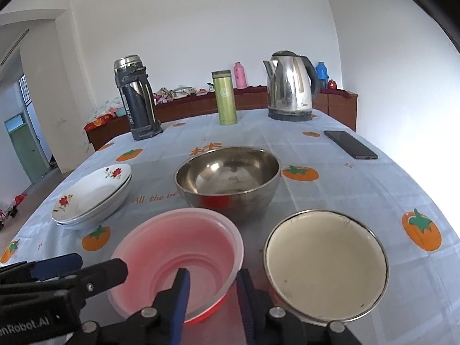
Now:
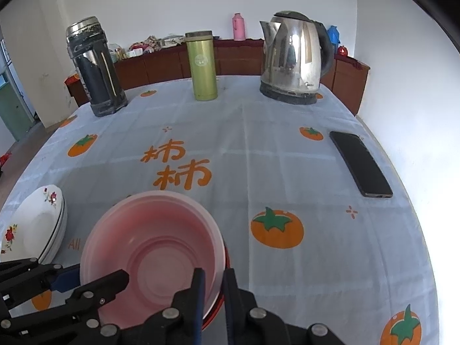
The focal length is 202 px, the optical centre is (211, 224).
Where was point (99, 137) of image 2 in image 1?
[145, 149]
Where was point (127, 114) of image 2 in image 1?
[166, 136]
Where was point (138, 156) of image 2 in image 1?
[186, 153]
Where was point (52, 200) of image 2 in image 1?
[115, 174]
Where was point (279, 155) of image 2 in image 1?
[290, 144]
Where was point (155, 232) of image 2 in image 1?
[224, 159]
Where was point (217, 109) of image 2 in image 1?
[240, 128]
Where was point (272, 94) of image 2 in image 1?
[278, 116]
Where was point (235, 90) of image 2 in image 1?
[249, 118]
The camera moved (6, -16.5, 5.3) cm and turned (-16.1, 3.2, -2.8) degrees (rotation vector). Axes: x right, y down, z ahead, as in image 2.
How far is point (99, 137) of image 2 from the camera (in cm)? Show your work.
Match in image 1: (145, 149)
Lens distortion: too large to triangulate
Estimated depth ≈ 40.0 cm
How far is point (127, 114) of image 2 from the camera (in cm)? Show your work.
Match in image 1: (166, 136)
Lens distortion: too large to triangulate
Estimated depth ≈ 44.4 cm
